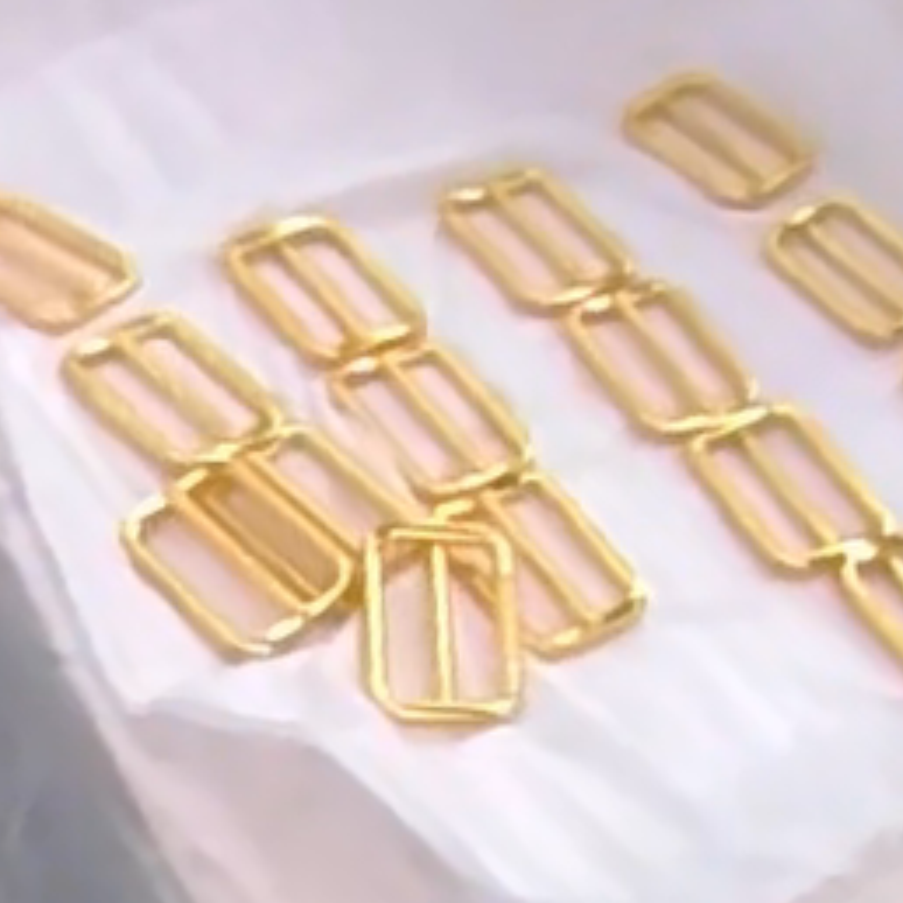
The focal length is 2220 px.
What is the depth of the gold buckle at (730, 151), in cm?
54.6
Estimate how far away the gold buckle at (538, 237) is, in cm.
51.5
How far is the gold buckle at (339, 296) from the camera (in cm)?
49.4
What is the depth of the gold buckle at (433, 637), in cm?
43.3
